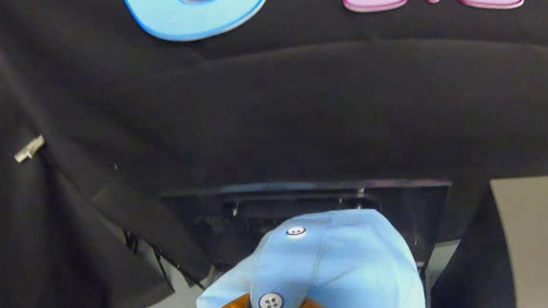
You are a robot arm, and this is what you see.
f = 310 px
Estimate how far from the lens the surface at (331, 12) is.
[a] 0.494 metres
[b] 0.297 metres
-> a
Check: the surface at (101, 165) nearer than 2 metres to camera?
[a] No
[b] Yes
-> b
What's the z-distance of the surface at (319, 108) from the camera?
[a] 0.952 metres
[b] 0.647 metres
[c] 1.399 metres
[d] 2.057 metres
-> b
